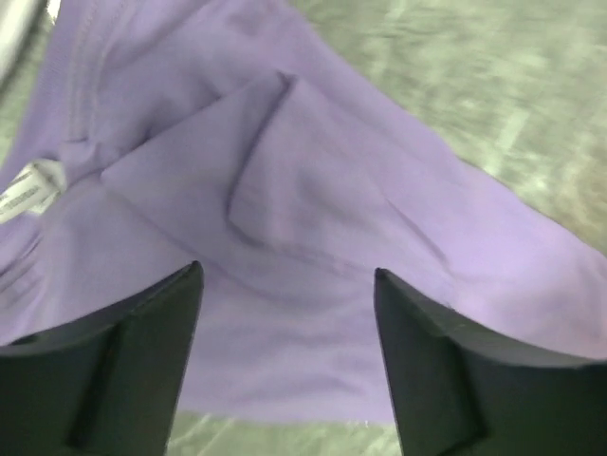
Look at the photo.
How far is point <199, 429> from where the picture was taken? Reply in plain English.

It's about 0.249 meters away.

Give the depth of point <443, 68> relative to the camera. Reply in plain English.

Somewhere near 0.222 meters.

am i right that point <537, 179> is further from camera than point <147, 164>
True or false?

True

i need the depth for point <181, 83>
Reply in plain English.

Its depth is about 0.166 meters.

Along the viewing direction, how far away is point <390, 23>? Reply in plain English.

The camera is 0.197 meters from point <390, 23>.

Give the depth of point <412, 389> relative to the camera. Reply in plain English.

I'd estimate 0.099 meters.

